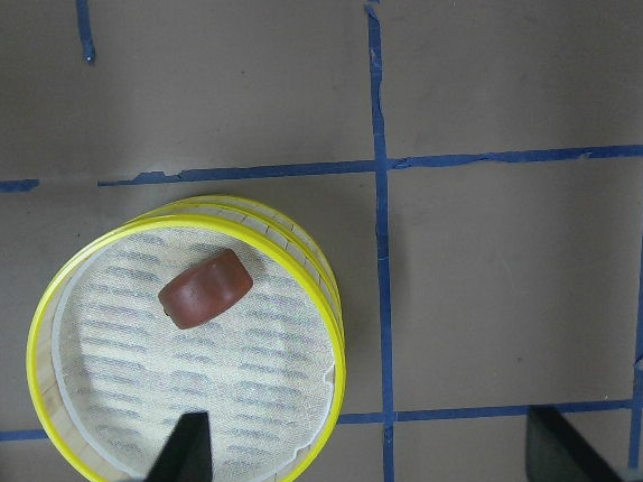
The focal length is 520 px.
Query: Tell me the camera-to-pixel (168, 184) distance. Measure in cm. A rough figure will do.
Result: 46 cm
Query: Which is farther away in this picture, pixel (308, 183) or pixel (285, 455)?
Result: pixel (308, 183)
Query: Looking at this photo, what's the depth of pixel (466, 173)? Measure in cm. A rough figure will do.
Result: 45 cm
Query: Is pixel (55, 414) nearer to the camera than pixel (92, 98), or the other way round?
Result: pixel (55, 414)
